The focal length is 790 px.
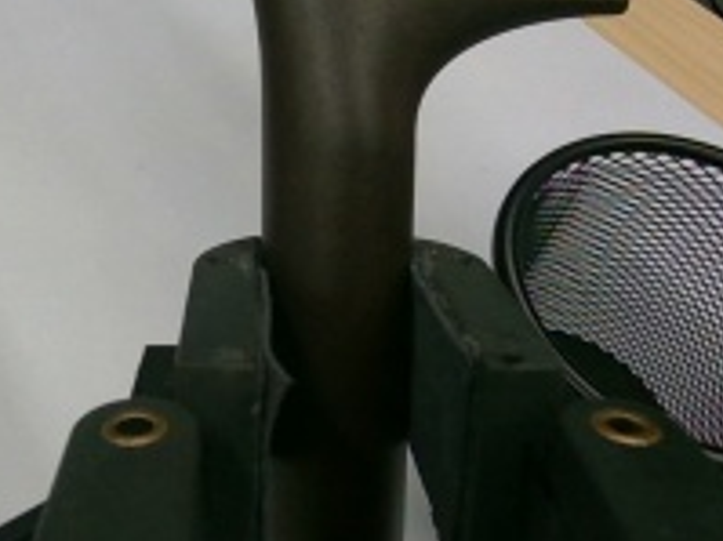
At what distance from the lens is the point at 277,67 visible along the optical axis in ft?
0.252

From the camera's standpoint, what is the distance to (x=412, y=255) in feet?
0.280

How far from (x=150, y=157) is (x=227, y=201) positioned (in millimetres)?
37

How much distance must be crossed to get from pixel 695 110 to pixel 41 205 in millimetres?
284

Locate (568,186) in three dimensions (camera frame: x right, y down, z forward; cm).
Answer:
(5.1, -2.1, 20.5)

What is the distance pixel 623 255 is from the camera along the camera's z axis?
231mm

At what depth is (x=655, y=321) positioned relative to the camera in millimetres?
247

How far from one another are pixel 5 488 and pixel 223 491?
187 millimetres

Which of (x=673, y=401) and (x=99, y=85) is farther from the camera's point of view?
(x=99, y=85)

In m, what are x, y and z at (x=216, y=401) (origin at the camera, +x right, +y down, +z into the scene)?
(-0.013, 0.011, 0.067)

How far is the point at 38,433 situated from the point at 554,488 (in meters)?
0.205

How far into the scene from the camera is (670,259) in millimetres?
227

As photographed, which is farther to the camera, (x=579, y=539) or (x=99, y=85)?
(x=99, y=85)

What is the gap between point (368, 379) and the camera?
0.082 meters

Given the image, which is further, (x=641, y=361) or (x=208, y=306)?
(x=641, y=361)

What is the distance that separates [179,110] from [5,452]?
156 millimetres

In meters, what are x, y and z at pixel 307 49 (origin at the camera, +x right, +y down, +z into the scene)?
(-0.005, -0.021, 0.076)

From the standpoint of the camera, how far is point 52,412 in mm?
240

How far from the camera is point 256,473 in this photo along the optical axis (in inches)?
2.71

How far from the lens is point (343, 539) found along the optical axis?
0.085 metres

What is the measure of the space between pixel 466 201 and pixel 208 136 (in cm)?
10.6

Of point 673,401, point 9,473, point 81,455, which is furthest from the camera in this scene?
point 673,401

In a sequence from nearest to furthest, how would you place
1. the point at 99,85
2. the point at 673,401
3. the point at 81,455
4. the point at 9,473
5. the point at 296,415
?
the point at 81,455, the point at 296,415, the point at 9,473, the point at 673,401, the point at 99,85
